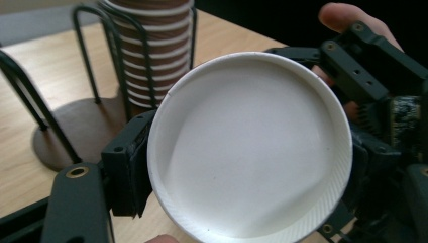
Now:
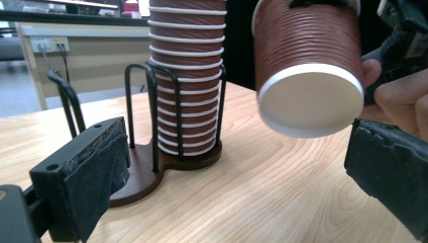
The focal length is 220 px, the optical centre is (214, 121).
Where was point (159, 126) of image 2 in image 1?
[128, 80]
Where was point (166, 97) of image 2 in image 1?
[131, 49]
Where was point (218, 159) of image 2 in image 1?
hidden
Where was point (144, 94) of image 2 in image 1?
[96, 28]
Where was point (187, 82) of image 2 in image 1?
[153, 31]
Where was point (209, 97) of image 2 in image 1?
[180, 46]
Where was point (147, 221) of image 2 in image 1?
hidden
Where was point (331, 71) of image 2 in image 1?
moved
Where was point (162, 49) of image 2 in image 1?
out of view
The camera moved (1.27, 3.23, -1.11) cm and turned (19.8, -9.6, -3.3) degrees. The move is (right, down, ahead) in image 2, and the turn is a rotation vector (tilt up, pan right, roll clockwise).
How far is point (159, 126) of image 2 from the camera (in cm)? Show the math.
Same point in image 1: (128, 80)
Lens distortion: small
With the camera's turn undone = (128, 80) rotated by (-19.8, 9.6, 3.3) degrees = (169, 153)
Disparity in y = 153 - 126 = 27 px
Pixels from centre = 153 - 121 = 32 px
Depth = (focal length · move down - pixels from centre · move ahead) / disparity = (220 · 3.23 - 32 · (-1.11)) / 27 = (710.6 - (-35.52)) / 27 = 746.12 / 27 = 27.6 cm
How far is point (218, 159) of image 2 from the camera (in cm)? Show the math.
Same point in image 1: hidden, so can't triangulate
Depth by eye ≈ 31.3 cm
